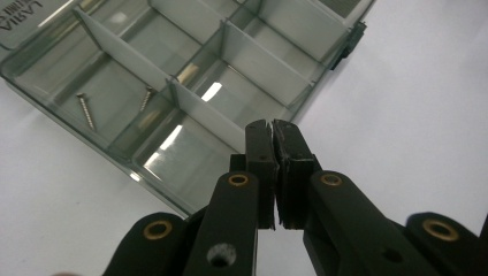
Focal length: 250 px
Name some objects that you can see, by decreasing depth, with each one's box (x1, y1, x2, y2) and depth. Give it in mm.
- metal screw: [76, 93, 96, 131], 158 mm
- clear plastic compartment box: [0, 0, 373, 214], 136 mm

